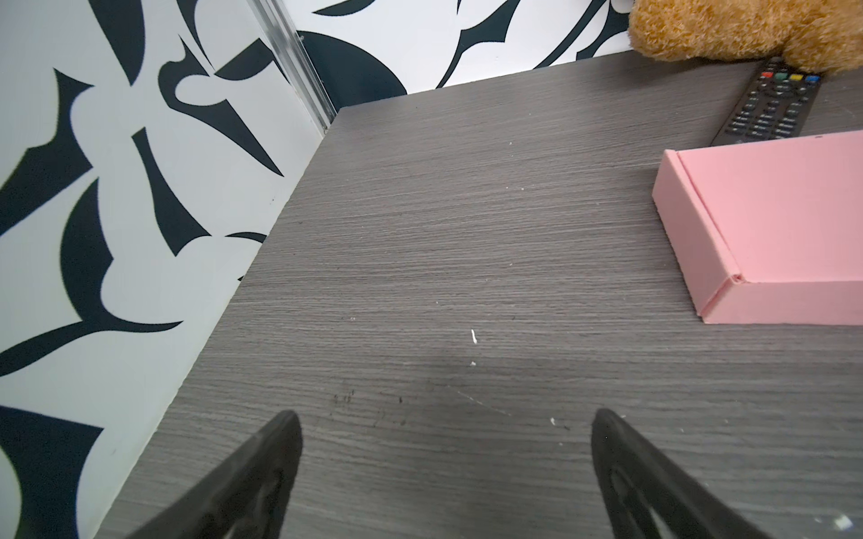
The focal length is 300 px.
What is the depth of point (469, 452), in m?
0.174
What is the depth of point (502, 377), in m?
0.194
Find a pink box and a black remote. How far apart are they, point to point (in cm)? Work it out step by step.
Pink box: at (759, 206), depth ≈ 17.3 cm
Black remote: at (771, 111), depth ≈ 24.4 cm
Offset across the image ≈ 11.9 cm
Depth offset = 24.4 − 17.3 = 7.1 cm
Total distance = √(offset across the image² + depth offset²) = √(11.9² + 7.1²) = 13.9 cm
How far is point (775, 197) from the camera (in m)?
0.175
